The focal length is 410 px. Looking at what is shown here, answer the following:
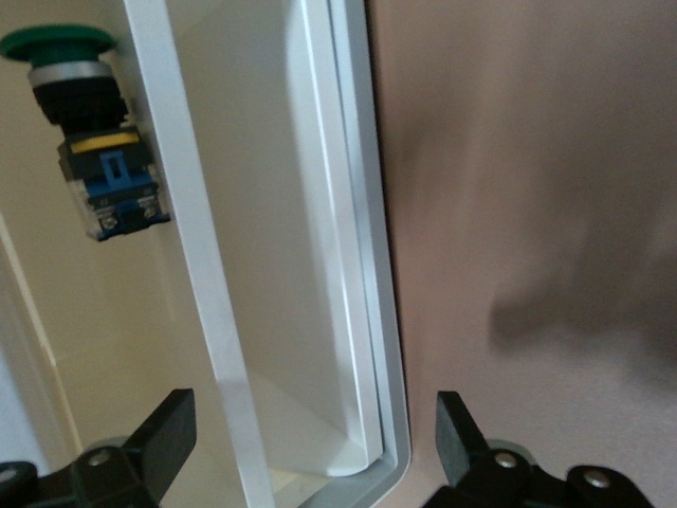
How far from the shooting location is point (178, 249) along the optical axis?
15.3 cm

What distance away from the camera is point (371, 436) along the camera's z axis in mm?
217

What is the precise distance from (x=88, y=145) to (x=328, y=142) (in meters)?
0.093

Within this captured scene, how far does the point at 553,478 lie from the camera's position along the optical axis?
0.105 metres

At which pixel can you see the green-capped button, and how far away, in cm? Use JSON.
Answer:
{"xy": [101, 148], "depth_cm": 15.3}

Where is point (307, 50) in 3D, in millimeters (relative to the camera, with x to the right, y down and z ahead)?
(-14, -86, 169)

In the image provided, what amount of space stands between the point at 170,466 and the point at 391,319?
115 millimetres

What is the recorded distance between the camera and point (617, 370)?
0.132 metres

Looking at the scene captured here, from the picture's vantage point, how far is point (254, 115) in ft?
0.633

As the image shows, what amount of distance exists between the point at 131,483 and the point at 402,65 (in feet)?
0.545

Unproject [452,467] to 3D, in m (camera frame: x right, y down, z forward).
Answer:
(0.035, 0.066, 0.129)

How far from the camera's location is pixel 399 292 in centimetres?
20.3

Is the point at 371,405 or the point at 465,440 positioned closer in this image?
the point at 465,440

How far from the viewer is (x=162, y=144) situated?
0.138 metres

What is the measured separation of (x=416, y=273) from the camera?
191 millimetres

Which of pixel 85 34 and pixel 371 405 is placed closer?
pixel 85 34

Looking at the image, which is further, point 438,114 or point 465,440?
point 438,114

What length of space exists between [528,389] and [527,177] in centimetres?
8.2
